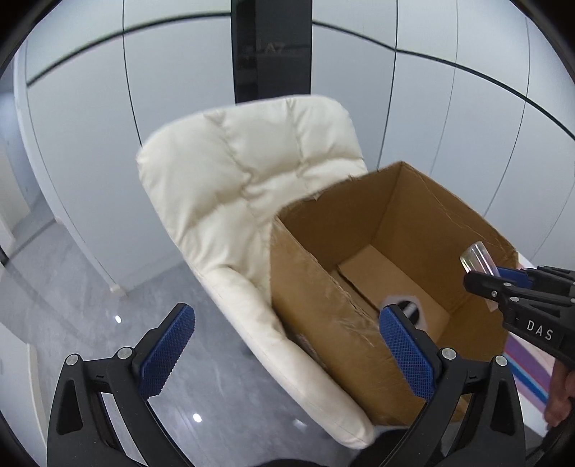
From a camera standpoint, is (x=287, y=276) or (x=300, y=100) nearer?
(x=287, y=276)

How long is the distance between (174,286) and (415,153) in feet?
5.427

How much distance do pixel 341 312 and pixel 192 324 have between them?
0.117 m

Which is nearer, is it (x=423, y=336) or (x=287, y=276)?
(x=423, y=336)

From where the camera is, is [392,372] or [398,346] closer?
[398,346]

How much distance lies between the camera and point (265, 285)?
15.55 inches

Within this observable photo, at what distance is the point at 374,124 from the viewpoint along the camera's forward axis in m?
1.237

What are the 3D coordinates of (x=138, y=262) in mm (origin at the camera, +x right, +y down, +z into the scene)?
(-671, 85, 841)

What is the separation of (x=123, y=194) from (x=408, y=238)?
0.899 metres

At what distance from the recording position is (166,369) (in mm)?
70

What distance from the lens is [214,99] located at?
0.641 m

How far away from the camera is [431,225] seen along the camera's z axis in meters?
0.349

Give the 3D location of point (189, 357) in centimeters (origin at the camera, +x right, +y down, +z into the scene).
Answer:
(-37.1, 43.9, 70.7)

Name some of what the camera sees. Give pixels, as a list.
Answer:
- grey marbled floor (89, 308)

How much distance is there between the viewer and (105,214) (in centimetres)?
62.5

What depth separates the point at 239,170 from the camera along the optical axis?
39.5cm

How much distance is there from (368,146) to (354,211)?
1261mm

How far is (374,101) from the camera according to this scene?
110.6cm
